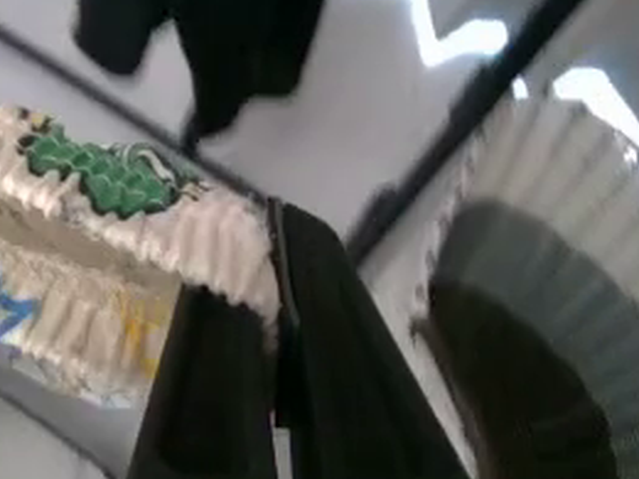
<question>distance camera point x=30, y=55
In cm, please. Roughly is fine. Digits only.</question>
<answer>110</answer>
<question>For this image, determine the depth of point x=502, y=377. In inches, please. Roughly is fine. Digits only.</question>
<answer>39</answer>
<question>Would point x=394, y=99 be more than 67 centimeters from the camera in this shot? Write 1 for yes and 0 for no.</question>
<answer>1</answer>
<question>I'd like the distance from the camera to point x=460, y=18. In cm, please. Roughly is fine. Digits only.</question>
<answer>126</answer>
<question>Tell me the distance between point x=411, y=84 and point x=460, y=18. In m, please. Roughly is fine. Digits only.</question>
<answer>0.12</answer>
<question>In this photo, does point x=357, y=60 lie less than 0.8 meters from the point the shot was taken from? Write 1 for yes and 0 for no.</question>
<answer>0</answer>
